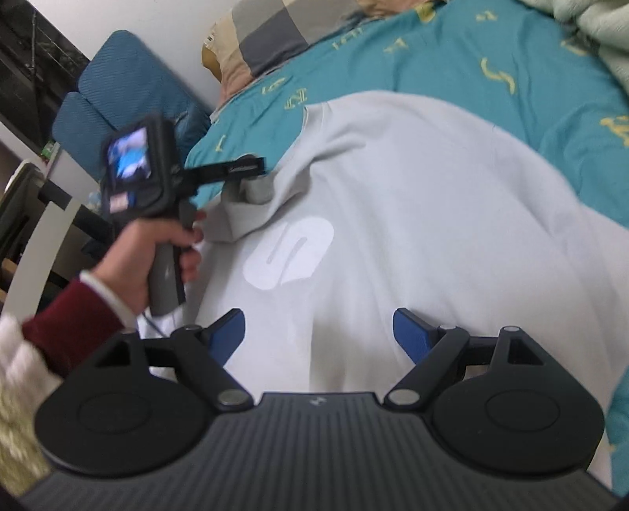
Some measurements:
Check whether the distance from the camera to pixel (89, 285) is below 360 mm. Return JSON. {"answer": true}
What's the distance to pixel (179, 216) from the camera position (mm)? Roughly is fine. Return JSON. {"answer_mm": 277}
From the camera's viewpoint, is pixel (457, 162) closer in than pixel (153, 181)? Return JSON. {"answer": true}
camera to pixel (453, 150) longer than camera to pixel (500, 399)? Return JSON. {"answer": true}
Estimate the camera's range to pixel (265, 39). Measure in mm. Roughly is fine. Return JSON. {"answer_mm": 638}
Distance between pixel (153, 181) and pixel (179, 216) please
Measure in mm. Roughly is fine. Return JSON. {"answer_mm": 47}
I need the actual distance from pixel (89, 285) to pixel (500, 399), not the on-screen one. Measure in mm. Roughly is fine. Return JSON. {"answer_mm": 290}
